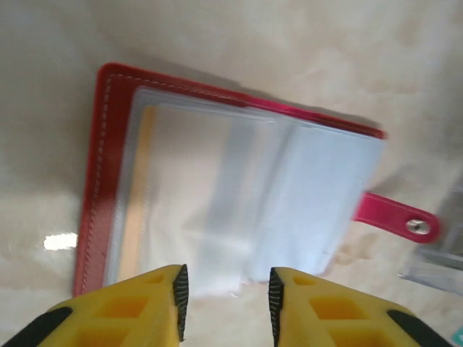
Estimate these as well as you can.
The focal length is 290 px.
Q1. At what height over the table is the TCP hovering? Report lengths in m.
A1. 0.047 m

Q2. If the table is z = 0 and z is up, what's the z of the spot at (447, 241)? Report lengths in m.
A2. 0.016 m

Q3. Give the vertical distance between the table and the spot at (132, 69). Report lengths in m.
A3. 0.000 m

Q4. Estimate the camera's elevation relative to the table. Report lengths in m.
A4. 0.110 m

